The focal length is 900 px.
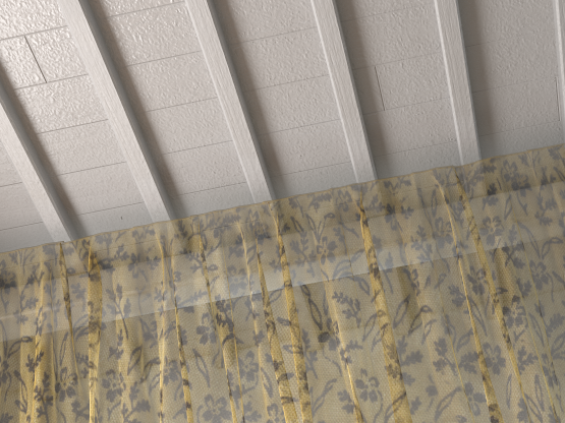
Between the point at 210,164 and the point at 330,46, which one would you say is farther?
the point at 210,164

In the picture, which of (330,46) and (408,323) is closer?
(330,46)

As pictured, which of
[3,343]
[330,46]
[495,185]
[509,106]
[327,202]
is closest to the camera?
[330,46]

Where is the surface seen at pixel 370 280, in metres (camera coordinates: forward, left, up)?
(11.17, -1.09, -0.85)

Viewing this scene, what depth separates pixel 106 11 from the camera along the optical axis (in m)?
3.27

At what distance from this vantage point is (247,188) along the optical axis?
3.74 meters

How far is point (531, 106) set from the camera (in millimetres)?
3469

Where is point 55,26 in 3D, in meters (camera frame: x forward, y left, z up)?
(3.31, 0.81, 0.67)

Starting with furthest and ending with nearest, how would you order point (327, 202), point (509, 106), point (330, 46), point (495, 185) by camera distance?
point (327, 202)
point (495, 185)
point (509, 106)
point (330, 46)

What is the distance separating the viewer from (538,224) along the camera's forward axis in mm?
10125

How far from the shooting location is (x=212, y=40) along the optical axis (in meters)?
3.26

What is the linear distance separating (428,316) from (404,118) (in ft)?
23.8

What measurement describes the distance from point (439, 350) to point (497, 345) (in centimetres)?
69

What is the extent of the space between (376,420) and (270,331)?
7298 mm

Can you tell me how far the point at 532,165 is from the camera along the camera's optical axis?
10203mm

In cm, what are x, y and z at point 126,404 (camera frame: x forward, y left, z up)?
(1205, 200, -249)

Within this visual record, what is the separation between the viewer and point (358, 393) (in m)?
11.1

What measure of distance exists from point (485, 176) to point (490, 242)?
0.83 m

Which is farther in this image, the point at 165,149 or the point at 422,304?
the point at 422,304

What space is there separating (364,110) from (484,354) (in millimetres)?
7403

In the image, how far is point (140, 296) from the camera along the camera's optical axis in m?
12.0

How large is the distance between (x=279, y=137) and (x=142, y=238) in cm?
929

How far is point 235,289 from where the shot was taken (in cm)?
1198
